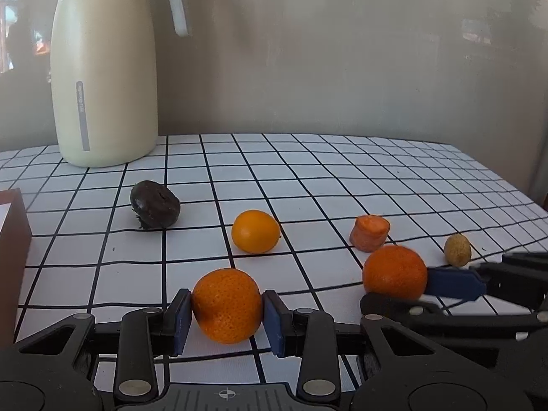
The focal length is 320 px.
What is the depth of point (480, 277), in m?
0.134
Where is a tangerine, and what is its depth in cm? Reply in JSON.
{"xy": [226, 304], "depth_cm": 13.5}
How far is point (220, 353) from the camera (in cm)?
15.7
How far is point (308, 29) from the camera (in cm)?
41.8
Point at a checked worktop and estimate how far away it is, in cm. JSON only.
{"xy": [311, 192], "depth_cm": 31.5}
